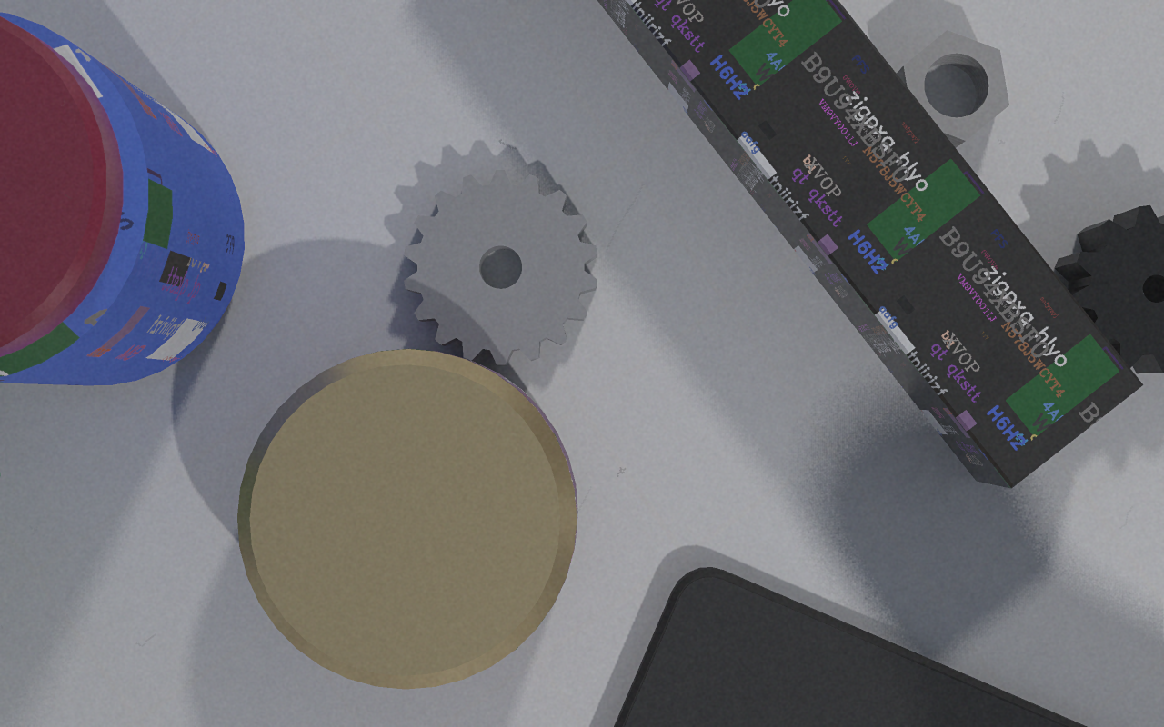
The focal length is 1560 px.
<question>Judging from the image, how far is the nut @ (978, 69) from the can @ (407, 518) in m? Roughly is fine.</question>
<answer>0.19</answer>
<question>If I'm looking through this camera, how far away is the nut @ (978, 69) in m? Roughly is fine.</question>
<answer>0.41</answer>
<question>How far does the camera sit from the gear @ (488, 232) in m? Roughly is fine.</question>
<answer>0.41</answer>
